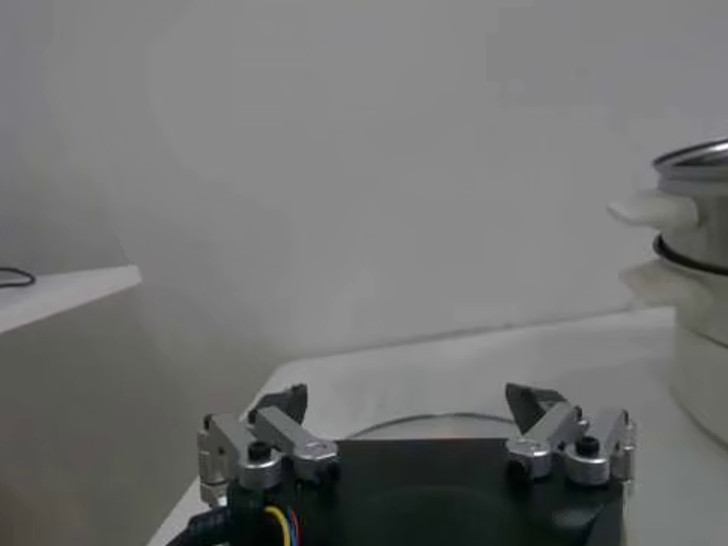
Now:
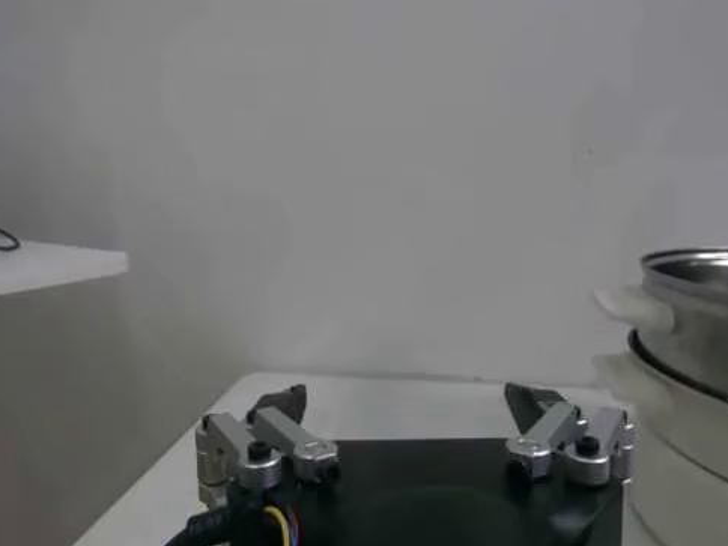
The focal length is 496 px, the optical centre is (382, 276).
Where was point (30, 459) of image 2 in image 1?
[94, 485]
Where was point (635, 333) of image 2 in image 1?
[660, 238]
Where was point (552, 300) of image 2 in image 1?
[569, 229]
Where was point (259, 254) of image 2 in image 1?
[268, 244]
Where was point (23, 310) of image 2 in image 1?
[55, 345]
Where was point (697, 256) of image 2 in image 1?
[712, 149]
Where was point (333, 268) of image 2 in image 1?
[343, 242]
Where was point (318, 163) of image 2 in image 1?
[307, 140]
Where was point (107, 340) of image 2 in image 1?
[140, 358]
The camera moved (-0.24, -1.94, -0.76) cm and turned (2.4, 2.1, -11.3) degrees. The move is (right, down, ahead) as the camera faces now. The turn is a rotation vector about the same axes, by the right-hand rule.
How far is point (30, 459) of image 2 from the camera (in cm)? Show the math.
In image 1: (94, 485)
Lens distortion: small
Corrected for the turn = (94, 485) rotated by (-2.4, -2.1, 11.3) degrees = (25, 450)
Parallax in y = 450 − 459 = -9 px, too small to triangulate
Depth by eye ≈ 88.6 cm
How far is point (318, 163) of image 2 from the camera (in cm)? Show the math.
In image 1: (307, 140)
Lens distortion: small
Corrected for the turn = (307, 140) rotated by (-2.4, -2.1, 11.3) degrees = (315, 148)
Parallax in y = 148 − 163 = -15 px
Pixels from centre = 148 − 276 = -128 px
Depth = (focal length × move down − pixels from centre × move ahead) / parallax = (496 × (-1.94) − (-128) × (-0.76)) / (-15) = (-962.24 − 97.28) / (-15) = -1059.52 / (-15) = 70.6 cm
